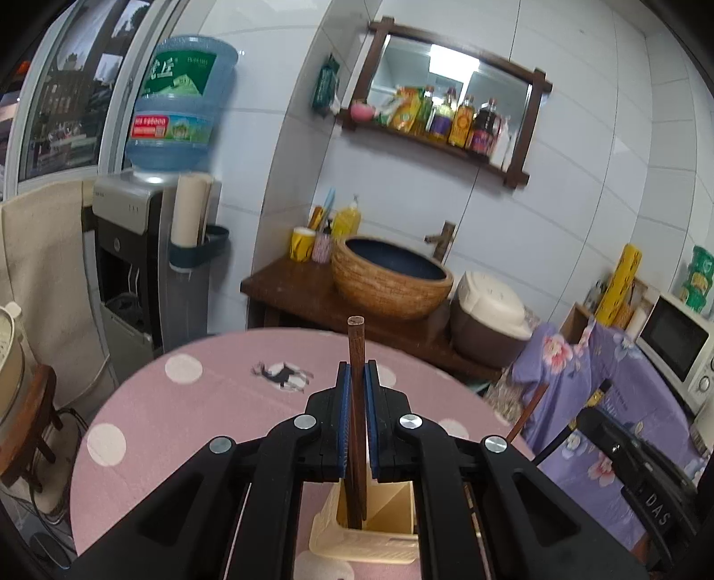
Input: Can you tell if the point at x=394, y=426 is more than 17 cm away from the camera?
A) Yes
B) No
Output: B)
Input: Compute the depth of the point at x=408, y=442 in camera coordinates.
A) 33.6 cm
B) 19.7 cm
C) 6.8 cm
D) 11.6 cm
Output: C)
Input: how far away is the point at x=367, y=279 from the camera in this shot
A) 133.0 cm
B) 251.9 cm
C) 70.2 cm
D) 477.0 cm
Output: C)
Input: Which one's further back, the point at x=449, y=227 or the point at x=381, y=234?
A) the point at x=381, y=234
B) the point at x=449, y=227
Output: A)
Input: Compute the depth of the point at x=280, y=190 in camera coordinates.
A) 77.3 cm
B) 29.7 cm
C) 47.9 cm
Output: A)
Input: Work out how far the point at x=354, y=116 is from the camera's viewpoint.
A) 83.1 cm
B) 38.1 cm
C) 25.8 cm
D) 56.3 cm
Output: A)
